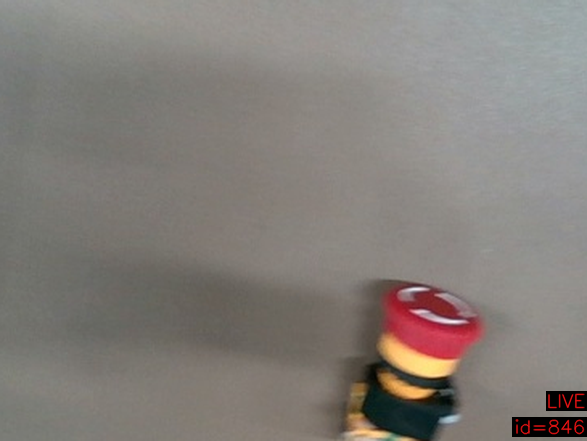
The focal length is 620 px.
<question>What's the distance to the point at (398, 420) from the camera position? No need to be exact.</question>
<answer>about 24 cm</answer>
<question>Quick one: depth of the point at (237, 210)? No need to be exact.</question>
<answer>about 25 cm</answer>
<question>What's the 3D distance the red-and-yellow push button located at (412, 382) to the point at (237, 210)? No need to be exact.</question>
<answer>about 10 cm</answer>
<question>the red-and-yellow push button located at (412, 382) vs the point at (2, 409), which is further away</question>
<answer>the point at (2, 409)</answer>
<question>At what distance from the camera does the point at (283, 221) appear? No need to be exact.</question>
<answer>about 25 cm</answer>
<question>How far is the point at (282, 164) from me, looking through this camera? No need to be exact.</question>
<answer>about 25 cm</answer>
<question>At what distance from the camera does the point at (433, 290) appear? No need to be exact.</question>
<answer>about 25 cm</answer>
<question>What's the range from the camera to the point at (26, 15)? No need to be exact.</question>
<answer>about 24 cm</answer>
